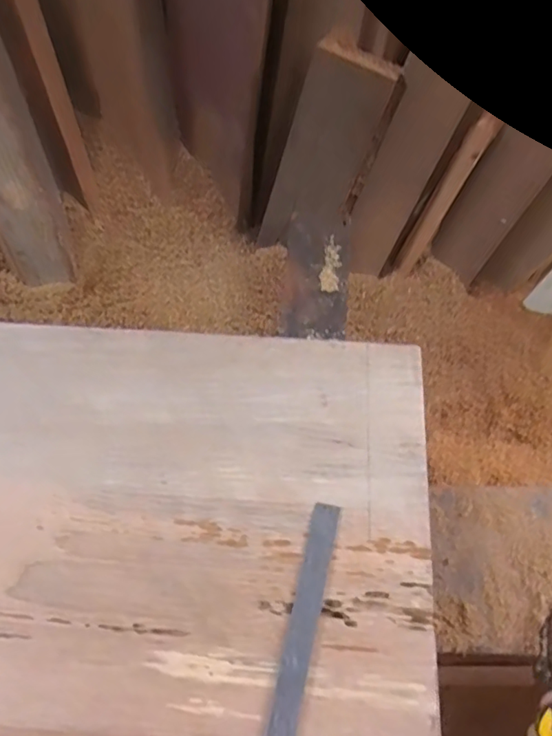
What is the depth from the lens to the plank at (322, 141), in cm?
89.2
